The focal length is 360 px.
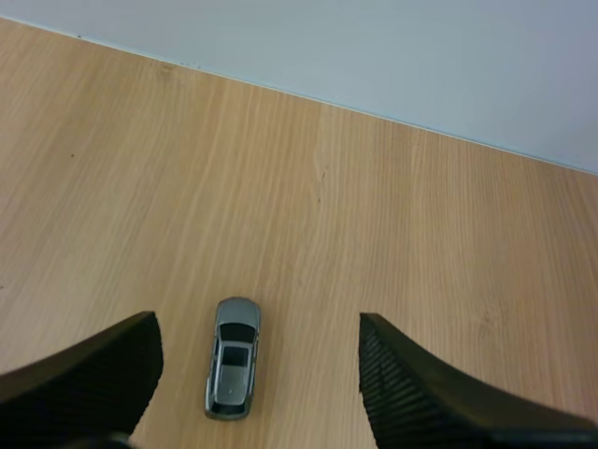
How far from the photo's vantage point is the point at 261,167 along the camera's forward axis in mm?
276

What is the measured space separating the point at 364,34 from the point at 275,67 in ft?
0.247

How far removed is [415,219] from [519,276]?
0.094 m

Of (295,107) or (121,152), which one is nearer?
(121,152)

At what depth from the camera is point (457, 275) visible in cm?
27.3

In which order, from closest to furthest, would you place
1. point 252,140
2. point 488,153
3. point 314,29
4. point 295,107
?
point 314,29 < point 252,140 < point 295,107 < point 488,153

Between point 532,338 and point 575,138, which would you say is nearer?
point 532,338

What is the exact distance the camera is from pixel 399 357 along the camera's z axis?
0.084m

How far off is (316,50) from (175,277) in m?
0.190

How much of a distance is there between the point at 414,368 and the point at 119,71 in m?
0.309

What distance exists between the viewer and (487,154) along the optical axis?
1.084 ft

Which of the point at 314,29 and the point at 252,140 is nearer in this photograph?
the point at 314,29

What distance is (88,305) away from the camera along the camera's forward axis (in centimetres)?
21.5

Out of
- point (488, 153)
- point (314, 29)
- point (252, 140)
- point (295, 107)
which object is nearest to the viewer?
point (314, 29)

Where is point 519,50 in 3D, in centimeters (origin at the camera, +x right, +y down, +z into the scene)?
(15.0, -12.1, 24.6)

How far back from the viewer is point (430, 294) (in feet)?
0.861

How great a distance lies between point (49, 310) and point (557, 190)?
0.410m

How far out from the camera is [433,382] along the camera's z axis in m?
0.071

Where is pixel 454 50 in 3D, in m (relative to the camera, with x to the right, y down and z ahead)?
(0.108, -0.125, 0.253)

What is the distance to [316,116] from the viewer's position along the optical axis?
1.005ft

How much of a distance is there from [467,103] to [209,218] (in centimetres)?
22.5

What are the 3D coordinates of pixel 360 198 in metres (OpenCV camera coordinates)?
(0.046, -0.023, 0.283)

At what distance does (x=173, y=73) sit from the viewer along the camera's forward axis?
0.295m
